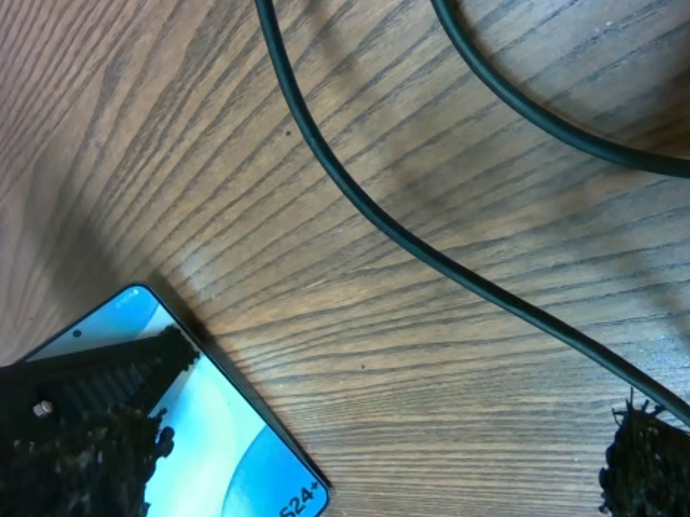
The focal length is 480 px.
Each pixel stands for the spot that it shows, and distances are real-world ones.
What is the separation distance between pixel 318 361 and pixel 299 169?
0.09m

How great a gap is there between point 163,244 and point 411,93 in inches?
6.20

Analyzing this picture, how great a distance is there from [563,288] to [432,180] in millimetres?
54

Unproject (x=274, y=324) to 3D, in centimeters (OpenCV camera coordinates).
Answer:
(-3.3, 3.1, 23.1)

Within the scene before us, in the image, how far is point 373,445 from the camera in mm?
236

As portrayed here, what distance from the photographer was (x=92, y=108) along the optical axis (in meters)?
0.23

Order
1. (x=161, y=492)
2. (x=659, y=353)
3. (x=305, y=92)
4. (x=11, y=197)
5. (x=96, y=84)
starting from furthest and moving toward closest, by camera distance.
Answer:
(x=11, y=197), (x=161, y=492), (x=96, y=84), (x=305, y=92), (x=659, y=353)

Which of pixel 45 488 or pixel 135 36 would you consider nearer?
pixel 45 488

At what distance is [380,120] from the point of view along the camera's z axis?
153 millimetres

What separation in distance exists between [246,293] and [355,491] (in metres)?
0.13

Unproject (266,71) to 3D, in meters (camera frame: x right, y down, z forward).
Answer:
(-0.027, -0.064, 0.168)

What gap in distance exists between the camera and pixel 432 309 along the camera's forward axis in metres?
0.18

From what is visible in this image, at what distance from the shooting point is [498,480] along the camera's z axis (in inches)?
7.91

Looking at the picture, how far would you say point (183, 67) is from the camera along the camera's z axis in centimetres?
18.7

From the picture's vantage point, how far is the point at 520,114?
0.414ft

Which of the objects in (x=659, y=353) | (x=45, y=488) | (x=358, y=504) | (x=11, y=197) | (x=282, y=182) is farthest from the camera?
(x=11, y=197)

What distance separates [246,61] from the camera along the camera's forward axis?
17.0 cm

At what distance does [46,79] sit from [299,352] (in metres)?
0.17

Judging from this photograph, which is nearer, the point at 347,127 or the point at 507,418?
the point at 347,127

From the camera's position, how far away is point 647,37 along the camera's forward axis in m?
0.11

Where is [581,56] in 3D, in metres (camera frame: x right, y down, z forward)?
(0.060, -0.051, 0.115)

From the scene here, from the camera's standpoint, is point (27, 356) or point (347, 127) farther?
point (27, 356)

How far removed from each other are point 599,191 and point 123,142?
0.658 feet
